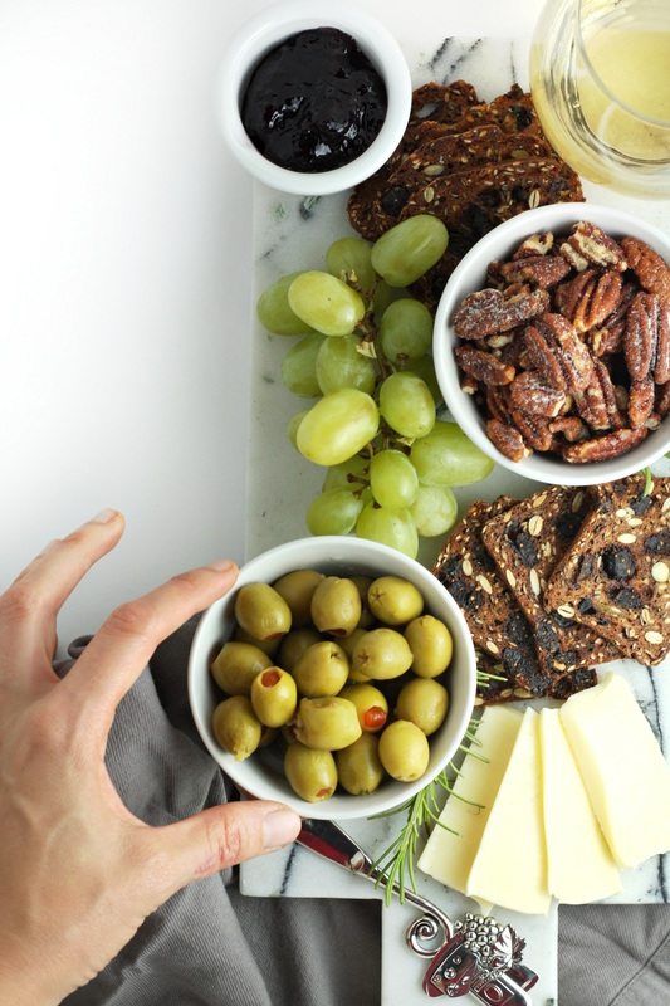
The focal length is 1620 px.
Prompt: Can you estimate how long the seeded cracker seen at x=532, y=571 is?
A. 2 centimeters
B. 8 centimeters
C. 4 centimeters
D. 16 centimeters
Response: B

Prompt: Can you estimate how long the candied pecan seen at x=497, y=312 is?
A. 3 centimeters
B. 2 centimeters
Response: A

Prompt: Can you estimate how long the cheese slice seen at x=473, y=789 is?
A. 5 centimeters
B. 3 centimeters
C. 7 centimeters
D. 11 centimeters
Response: C

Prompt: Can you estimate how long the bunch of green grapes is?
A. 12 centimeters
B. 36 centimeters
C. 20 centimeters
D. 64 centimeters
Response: A

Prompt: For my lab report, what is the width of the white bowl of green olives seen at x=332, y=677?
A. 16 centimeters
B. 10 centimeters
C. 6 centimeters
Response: B

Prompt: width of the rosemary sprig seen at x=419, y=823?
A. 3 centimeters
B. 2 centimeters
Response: A

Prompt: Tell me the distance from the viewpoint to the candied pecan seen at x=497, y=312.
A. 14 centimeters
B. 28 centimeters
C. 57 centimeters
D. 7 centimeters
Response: C

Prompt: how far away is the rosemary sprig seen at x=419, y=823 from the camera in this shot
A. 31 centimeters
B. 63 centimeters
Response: B

